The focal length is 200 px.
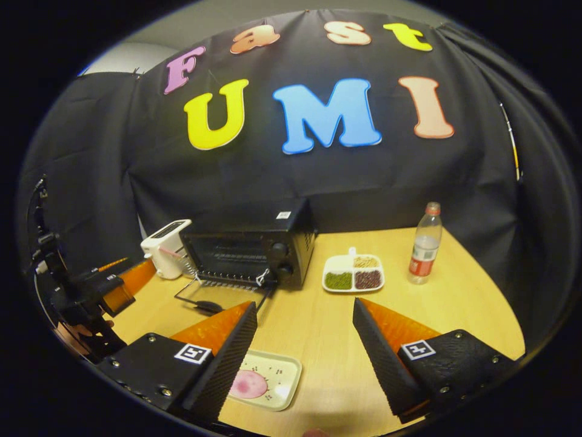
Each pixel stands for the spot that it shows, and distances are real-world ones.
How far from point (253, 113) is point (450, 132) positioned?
0.668 metres

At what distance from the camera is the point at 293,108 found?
0.512 m

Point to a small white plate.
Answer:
(276,370)

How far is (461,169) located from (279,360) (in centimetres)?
81.1

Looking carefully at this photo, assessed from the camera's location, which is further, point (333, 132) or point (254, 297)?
point (333, 132)

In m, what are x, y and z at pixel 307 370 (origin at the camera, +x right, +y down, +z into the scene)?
(0.022, 0.281, 0.223)

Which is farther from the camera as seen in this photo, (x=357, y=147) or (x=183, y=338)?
(x=357, y=147)

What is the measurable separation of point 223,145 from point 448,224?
2.925 ft

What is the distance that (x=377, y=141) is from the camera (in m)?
0.506

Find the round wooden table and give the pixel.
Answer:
[458, 303]

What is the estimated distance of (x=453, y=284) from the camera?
0.313 m

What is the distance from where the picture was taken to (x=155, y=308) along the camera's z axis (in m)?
0.391

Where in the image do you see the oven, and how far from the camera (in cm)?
(248, 252), 50.4 cm

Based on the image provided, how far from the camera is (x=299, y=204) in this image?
521mm

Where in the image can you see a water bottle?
[423, 246]

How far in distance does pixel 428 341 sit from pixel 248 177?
2.180 feet

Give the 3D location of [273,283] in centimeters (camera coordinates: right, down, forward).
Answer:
(-4.4, 17.5, 43.6)

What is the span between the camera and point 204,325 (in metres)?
0.097

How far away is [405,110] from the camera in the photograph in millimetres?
439

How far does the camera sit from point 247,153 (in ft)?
1.992

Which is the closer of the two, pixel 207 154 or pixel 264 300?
pixel 264 300
